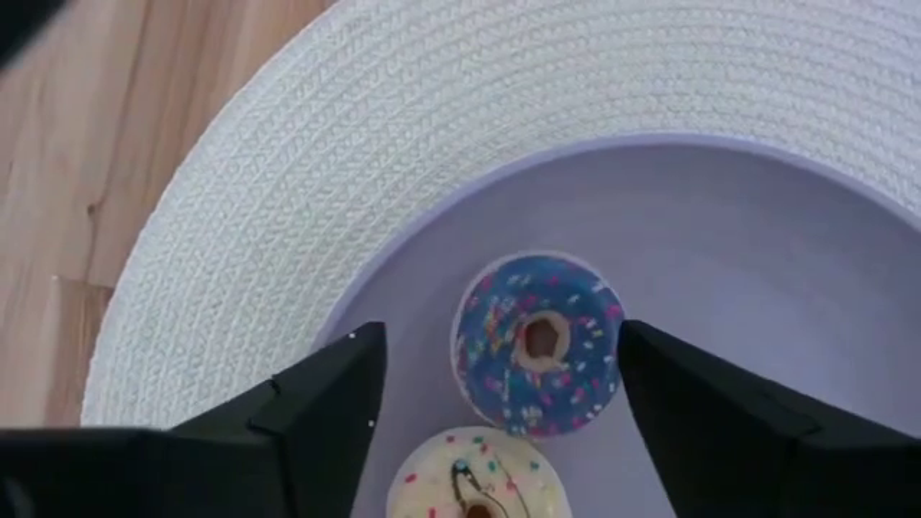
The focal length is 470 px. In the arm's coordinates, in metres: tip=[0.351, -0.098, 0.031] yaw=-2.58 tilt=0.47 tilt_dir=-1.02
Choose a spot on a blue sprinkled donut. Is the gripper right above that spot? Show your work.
Blue sprinkled donut: pixel (537, 343)
Going straight down, the gripper lands at: (503, 343)
Gap right in the picture ≈ 0.009 m
Gap up in the picture ≈ 0.000 m
Picture right, in the arm's axes = (cos(yaw), sin(yaw)) = (cos(-2.58), sin(-2.58)) = (-0.846, -0.533)
Picture up, in the arm's axes = (-sin(yaw), cos(yaw)) = (0.533, -0.846)
Move = gap right * picture right + gap up * picture up = 0.009 * (-0.846, -0.533) + 0.000 * (0.533, -0.846) = (-0.008, -0.005) m
New position = tip + move = (0.351, -0.098) + (-0.008, -0.005) = (0.343, -0.103) m
Distance to move = sqrt((-0.008)^2 + (-0.005)^2) = 0.009 m
Lined up (within 0.02 m)? 0.009 < 0.02, so yes
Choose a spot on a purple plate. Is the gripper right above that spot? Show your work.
Purple plate: pixel (761, 274)
Going straight down, the gripper lands at: (503, 343)
Gap right in the picture ≈ 0.074 m
Gap up in the picture ≈ 0.018 m
Picture right, in the arm's axes = (cos(yaw), sin(yaw)) = (cos(-2.58), sin(-2.58)) = (-0.846, -0.533)
Picture up, in the arm's axes = (-sin(yaw), cos(yaw)) = (0.533, -0.846)
Move = gap right * picture right + gap up * picture up = 0.074 * (-0.846, -0.533) + 0.018 * (0.533, -0.846) = (-0.053, -0.055) m
New position = tip + move = (0.351, -0.098) + (-0.053, -0.055) = (0.298, -0.153) m
Distance to move = sqrt((-0.053)^2 + (-0.055)^2) = 0.076 m
Lined up (within 0.02 m)? 0.076 >= 0.02, so no
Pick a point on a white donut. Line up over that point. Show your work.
White donut: pixel (464, 479)
Going straight down, the gripper lands at: (503, 343)
Gap right in the picture ≈ -0.010 m
Gap up in the picture ≈ -0.035 m
Picture right, in the arm's axes = (cos(yaw), sin(yaw)) = (cos(-2.58), sin(-2.58)) = (-0.846, -0.533)
Picture up, in the arm's axes = (-sin(yaw), cos(yaw)) = (0.533, -0.846)
Move = gap right * picture right + gap up * picture up = -0.010 * (-0.846, -0.533) + (-0.035) * (0.533, -0.846) = (-0.010, 0.035) m
New position = tip + move = (0.351, -0.098) + (-0.010, 0.035) = (0.341, -0.063) m
Distance to move = sqrt((-0.010)^2 + 0.035^2) = 0.036 m
Already lined up (within 0.02 m)? 0.036 >= 0.02, so no
